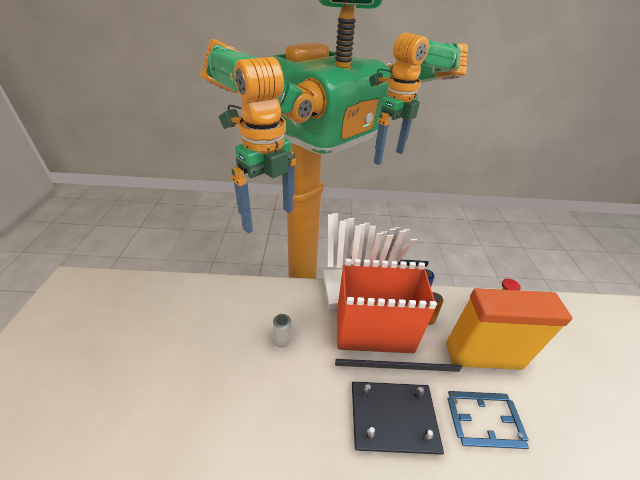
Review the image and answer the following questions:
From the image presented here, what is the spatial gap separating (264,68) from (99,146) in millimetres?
2800

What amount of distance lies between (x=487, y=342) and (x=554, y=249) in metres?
2.04

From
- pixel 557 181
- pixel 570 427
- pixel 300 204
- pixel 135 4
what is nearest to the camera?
pixel 570 427

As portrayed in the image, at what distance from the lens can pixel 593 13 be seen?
1.94 metres

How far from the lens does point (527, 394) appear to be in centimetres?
76.0

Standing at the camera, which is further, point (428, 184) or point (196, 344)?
point (428, 184)

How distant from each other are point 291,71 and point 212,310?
66.5 centimetres

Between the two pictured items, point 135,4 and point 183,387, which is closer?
point 183,387

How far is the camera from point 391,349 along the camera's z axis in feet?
2.66

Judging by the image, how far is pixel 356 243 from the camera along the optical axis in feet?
2.75

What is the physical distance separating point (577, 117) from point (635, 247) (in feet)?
3.39

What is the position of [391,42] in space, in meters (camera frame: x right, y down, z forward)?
(0.454, -1.254, 2.066)

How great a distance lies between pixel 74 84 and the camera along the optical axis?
2.29 metres

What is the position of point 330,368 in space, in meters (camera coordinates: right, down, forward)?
(0.025, 0.310, 0.785)

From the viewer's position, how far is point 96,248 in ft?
6.88

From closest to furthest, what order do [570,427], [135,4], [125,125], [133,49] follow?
[570,427] < [135,4] < [133,49] < [125,125]

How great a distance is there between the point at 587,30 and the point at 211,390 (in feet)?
9.15

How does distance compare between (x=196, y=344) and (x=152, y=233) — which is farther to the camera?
(x=152, y=233)

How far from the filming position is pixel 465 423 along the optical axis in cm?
70.5

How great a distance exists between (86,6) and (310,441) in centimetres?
266.3

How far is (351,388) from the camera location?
0.75 metres

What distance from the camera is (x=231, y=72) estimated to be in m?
0.46

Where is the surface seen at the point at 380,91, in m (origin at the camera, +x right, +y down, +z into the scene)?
(0.164, -0.402, 0.882)
